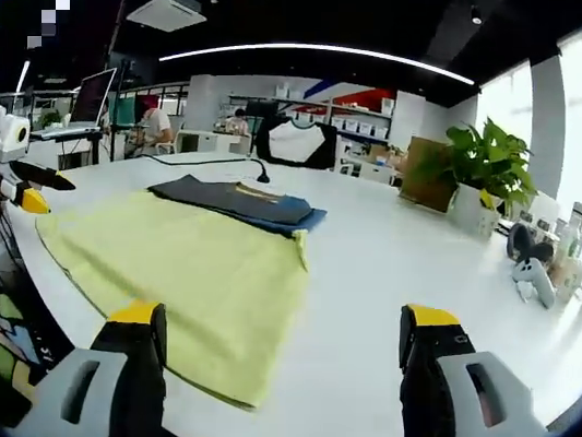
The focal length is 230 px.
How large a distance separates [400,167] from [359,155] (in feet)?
2.46

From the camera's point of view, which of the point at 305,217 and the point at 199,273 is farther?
the point at 305,217

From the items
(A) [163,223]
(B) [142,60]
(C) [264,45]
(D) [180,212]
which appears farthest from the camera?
(C) [264,45]

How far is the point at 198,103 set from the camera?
5756 mm

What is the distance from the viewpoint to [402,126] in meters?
4.35

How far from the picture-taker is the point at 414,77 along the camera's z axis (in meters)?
3.70

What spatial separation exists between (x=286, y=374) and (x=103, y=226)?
291 mm

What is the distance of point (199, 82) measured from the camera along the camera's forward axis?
563.5 cm

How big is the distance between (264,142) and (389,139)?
417.4 cm

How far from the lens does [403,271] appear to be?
28.7 centimetres

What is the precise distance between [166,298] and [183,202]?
25.2 centimetres

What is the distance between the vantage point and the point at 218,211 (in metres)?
0.37

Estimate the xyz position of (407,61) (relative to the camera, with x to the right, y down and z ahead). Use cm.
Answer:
(192.3, -247.8, 272.4)

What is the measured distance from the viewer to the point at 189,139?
145.12 inches

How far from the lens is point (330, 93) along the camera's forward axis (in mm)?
4913

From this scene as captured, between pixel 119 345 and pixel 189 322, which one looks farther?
pixel 189 322

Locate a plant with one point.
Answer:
(483, 166)

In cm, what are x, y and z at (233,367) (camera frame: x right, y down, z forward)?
(-3.6, 9.7, 12.3)
